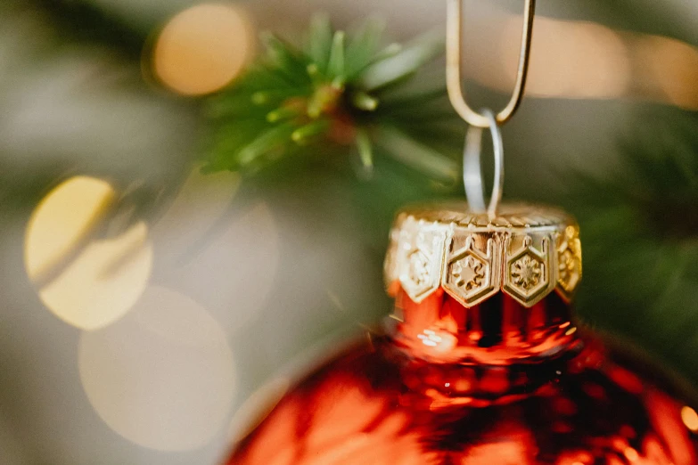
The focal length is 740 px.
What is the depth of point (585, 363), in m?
0.078
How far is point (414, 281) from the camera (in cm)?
7.9
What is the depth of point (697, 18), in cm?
11.3
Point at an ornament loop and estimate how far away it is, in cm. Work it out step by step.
Pixel: (476, 169)
Edges: (481, 212), (484, 109)
Size in pixels = √((484 − 481)² + (212 − 109)²) = 103 px
Real size ≈ 1.2 cm
Distance from the camera = focal length × real size / size in pixels = 740 × 1.2 / 103 = 8.6 cm
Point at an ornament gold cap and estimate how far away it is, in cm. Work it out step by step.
Pixel: (484, 252)
Edges: (388, 252), (580, 254)
Size in pixels = √((580 − 388)² + (254 − 252)²) = 192 px
Real size ≈ 2.0 cm
Distance from the camera = focal length × real size / size in pixels = 740 × 2.0 / 192 = 7.7 cm
